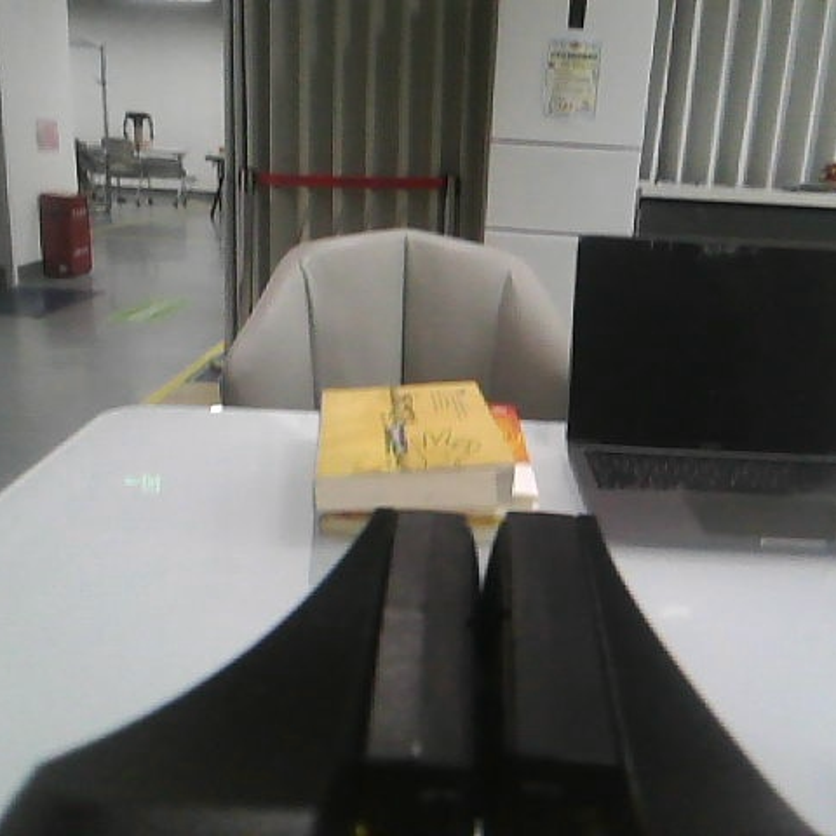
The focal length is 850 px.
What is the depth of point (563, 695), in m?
0.077
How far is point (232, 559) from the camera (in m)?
0.598
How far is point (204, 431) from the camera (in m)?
0.834
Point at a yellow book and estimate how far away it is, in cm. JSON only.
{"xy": [420, 444], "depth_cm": 64.5}
